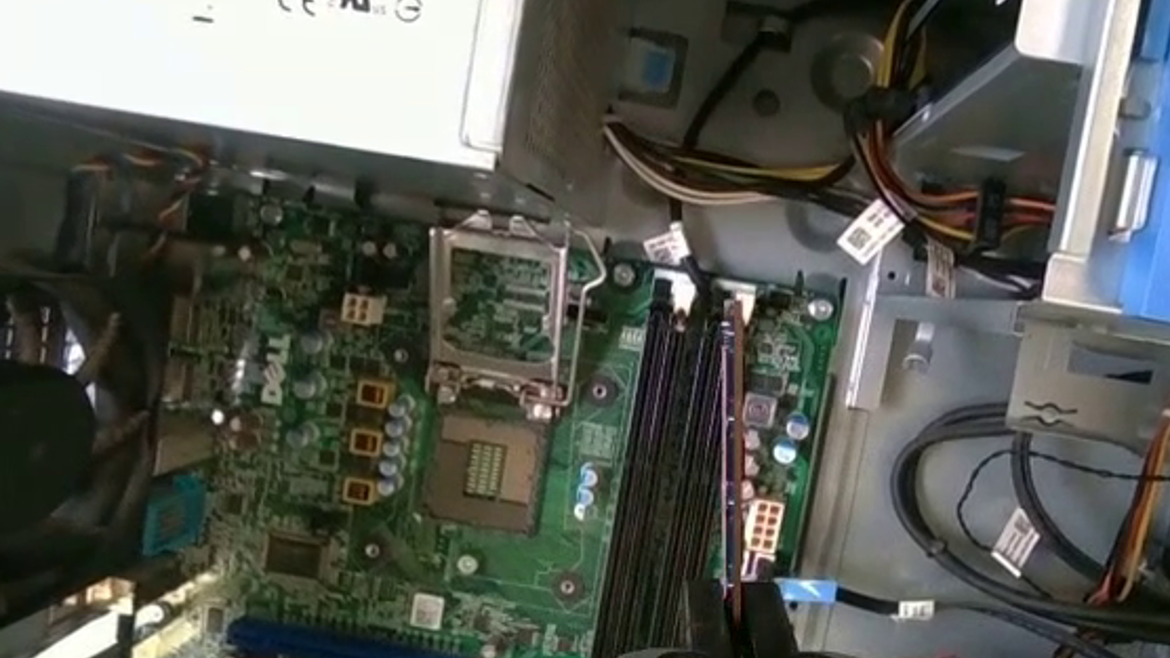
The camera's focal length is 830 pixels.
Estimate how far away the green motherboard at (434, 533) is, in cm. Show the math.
True size ~ 15.6 cm
Edges: (206, 504), (613, 557)
Size in the image = sqrt((613 - 206)**2 + (557 - 504)**2) = 410 px
Distance = focal length * true size / size in the image = 830 * 15.6 / 410 = 31.6 cm
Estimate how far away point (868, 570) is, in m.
0.320
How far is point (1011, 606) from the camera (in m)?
0.306
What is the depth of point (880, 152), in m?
0.257
